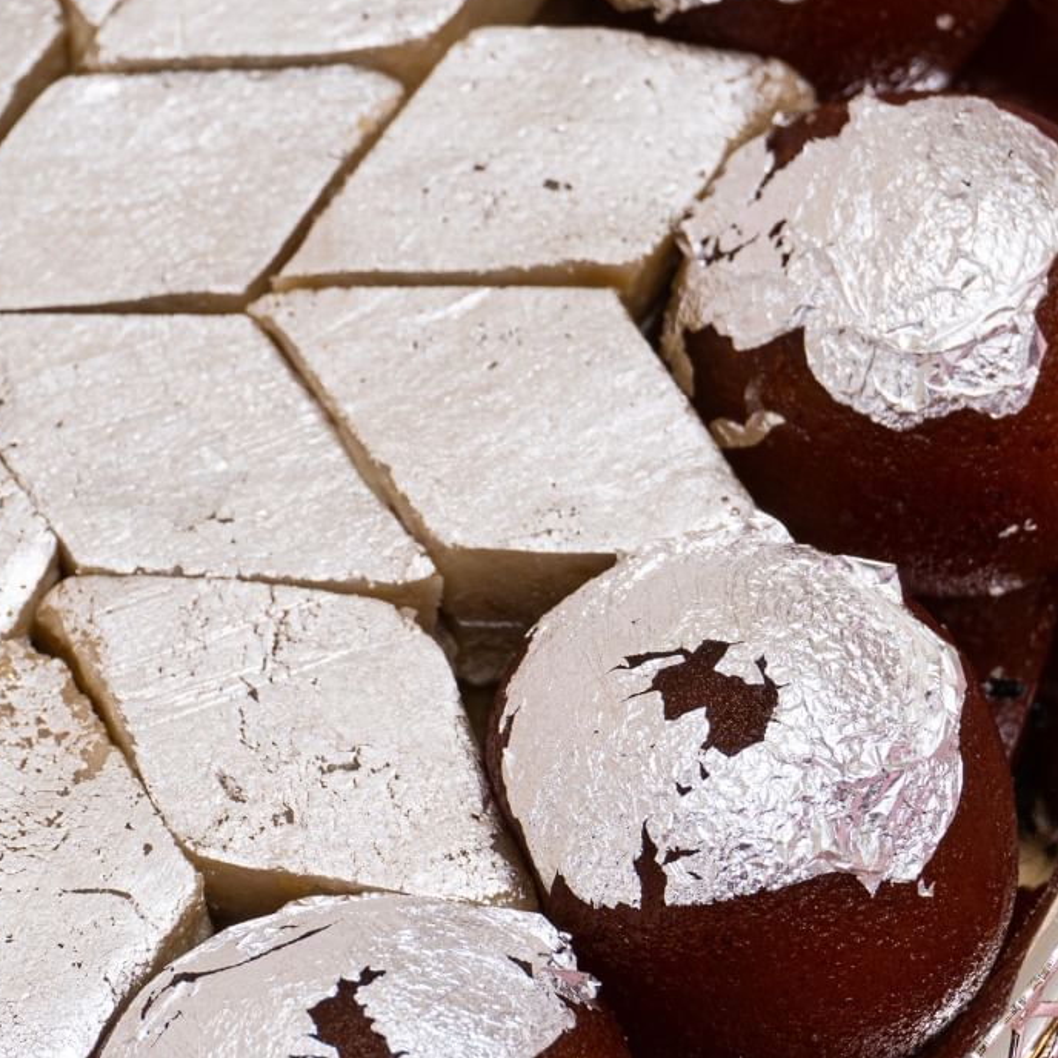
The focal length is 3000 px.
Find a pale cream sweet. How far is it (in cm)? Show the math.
Position in the image: (545, 163)
Endpoints: (291, 263), (803, 83)
Apparent size = √((803 - 291)² + (263 - 83)²) = 543 px
Physical size ≈ 4.8 cm
Depth = focal length · physical size / apparent size = 3000 · 4.8 / 543 = 26.5 cm
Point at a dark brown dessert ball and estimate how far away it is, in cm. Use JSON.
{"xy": [760, 812], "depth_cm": 22.0}
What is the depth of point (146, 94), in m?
0.271
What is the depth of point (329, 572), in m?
0.246
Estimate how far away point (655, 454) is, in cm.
24.7
